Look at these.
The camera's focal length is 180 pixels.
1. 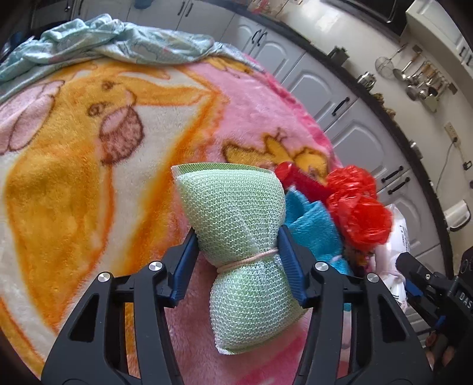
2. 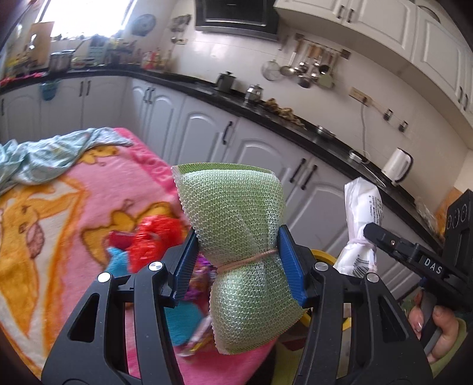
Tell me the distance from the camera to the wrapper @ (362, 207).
6.9in from the camera.
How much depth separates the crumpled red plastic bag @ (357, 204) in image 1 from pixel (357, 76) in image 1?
Something like 31.9in.
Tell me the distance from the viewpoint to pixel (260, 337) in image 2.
It's about 3.0in away.
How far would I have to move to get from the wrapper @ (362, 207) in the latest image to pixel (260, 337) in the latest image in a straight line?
Looks like 6.9in.
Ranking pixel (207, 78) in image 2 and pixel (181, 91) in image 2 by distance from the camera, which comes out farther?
Pixel (207, 78) in image 2, it's more distant.
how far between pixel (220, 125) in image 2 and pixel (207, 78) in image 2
~34.8in
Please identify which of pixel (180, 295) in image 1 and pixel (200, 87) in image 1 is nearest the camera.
Pixel (180, 295) in image 1 is closer to the camera.
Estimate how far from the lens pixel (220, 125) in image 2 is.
Looks like 35.6in.
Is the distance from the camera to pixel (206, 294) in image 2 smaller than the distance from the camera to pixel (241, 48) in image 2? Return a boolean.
True
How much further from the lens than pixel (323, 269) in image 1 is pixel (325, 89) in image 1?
By about 25.9in.
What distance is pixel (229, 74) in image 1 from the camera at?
Approximately 12.7in.
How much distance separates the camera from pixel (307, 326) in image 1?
It's 5.0in away.
